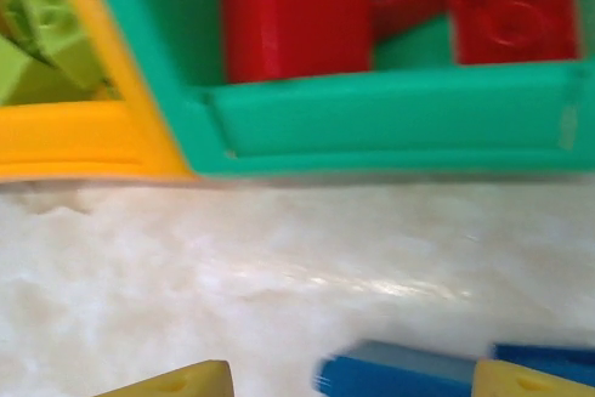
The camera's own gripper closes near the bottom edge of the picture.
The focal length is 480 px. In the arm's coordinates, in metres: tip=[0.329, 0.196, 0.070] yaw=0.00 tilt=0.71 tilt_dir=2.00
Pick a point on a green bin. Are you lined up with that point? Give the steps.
Green bin: at (385, 120)
Going straight down, the gripper lands at: (390, 363)
Error right in the picture ≈ 0.003 m
Error up in the picture ≈ 0.060 m
Picture right, in the arm's axes = (cos(yaw), sin(yaw)) = (cos(0.00), sin(0.00)) = (1.000, 0.000)
Picture up, in the arm's axes = (-sin(yaw), cos(yaw)) = (0.000, 1.000)
Move = error right * picture right + error up * picture up = 0.003 * (1.000, 0.000) + 0.060 * (0.000, 1.000) = (0.003, 0.060) m
Goal = tip + move = (0.329, 0.196) + (0.003, 0.060) = (0.332, 0.256) m
Distance to move = sqrt(0.003^2 + 0.060^2) = 0.060 m
Lined up (within 0.02 m)? 0.060 >= 0.02, so no
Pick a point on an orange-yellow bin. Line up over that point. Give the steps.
Orange-yellow bin: at (47, 134)
Going straight down, the gripper lands at: (390, 363)
Error right in the picture ≈ -0.111 m
Error up in the picture ≈ 0.069 m
Picture right, in the arm's axes = (cos(yaw), sin(yaw)) = (cos(0.00), sin(0.00)) = (1.000, 0.000)
Picture up, in the arm's axes = (-sin(yaw), cos(yaw)) = (0.000, 1.000)
Move = error right * picture right + error up * picture up = -0.111 * (1.000, 0.000) + 0.069 * (0.000, 1.000) = (-0.111, 0.069) m
Goal = tip + move = (0.329, 0.196) + (-0.111, 0.069) = (0.218, 0.265) m
Distance to move = sqrt((-0.111)^2 + 0.069^2) = 0.131 m
Already lined up (within 0.02 m)? 0.131 >= 0.02, so no
